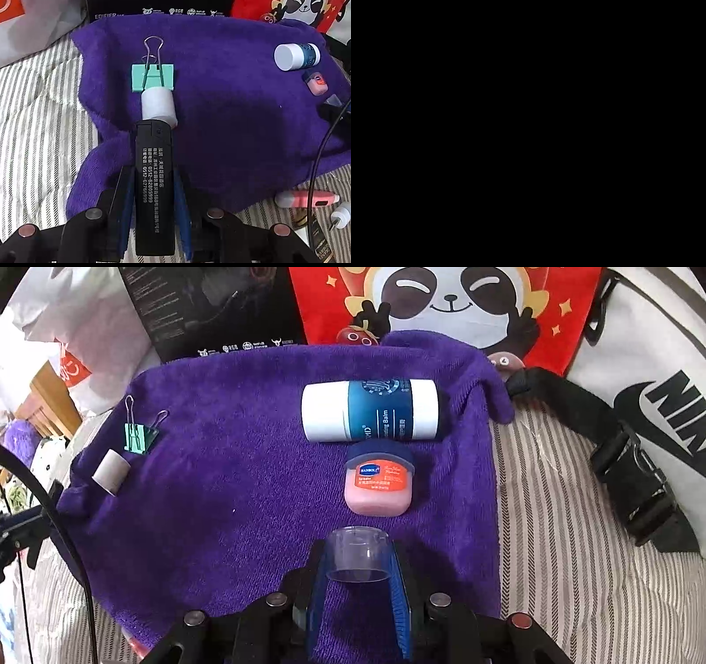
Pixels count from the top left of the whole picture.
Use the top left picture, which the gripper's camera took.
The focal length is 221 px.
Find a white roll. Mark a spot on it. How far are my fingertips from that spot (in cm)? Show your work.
Where the fingertips would meet: at (152, 172), depth ≈ 13.1 cm
White roll: at (158, 107), depth ≈ 18.0 cm
Ahead = object depth - fingertip depth = 18.0 - 13.1 = 4.9 cm
Right of the fingertips ≈ 0.5 cm
Down from the fingertips ≈ -4.1 cm
Total distance = √(ahead² + right² + down²) = √(4.9² + 0.5² + (-4.1)²) = 6.4 cm
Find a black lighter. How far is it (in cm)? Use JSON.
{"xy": [154, 189], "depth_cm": 11.1}
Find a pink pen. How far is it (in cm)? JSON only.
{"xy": [308, 199], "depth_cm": 15.7}
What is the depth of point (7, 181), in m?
0.165
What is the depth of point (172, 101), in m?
0.190
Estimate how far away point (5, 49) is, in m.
0.206
